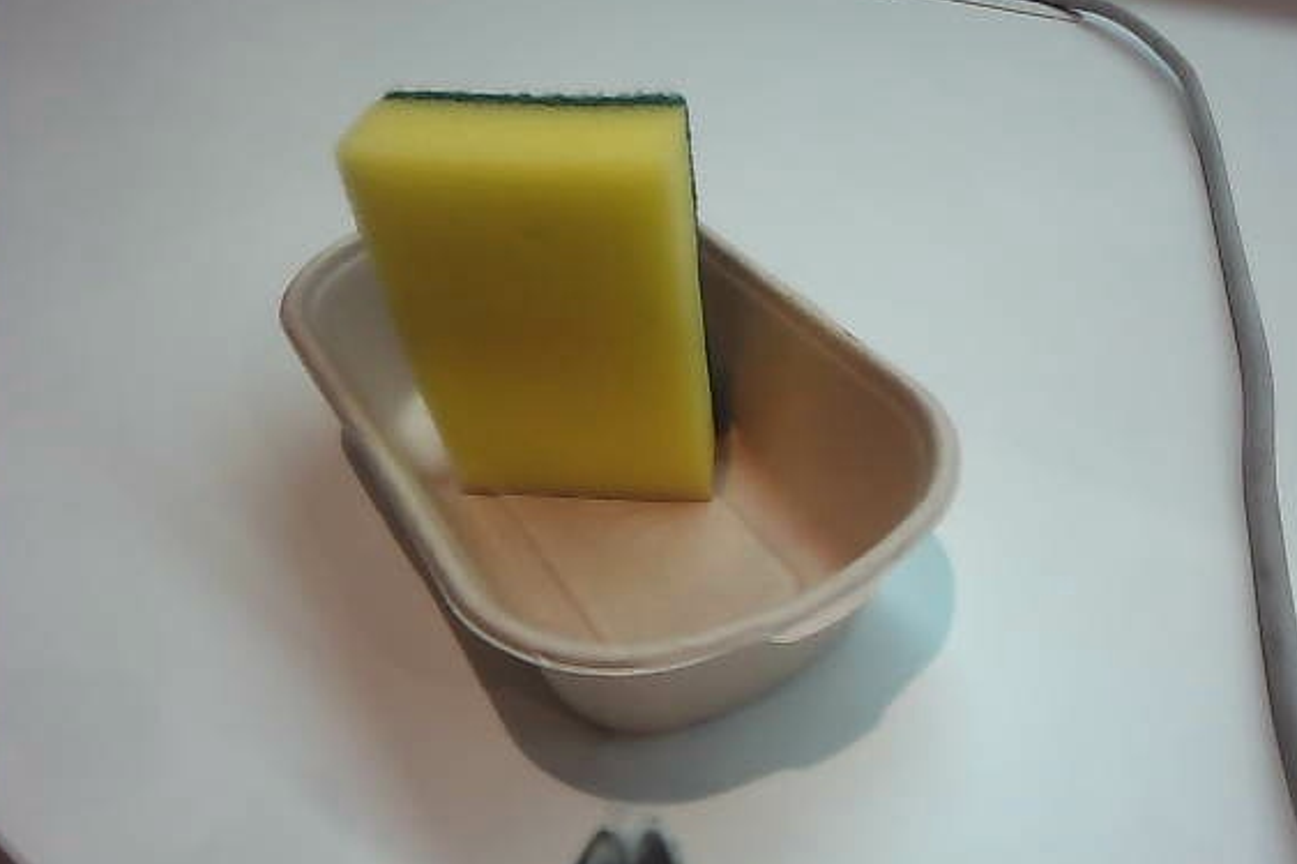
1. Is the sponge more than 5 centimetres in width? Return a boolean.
true
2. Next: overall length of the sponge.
10.3 centimetres
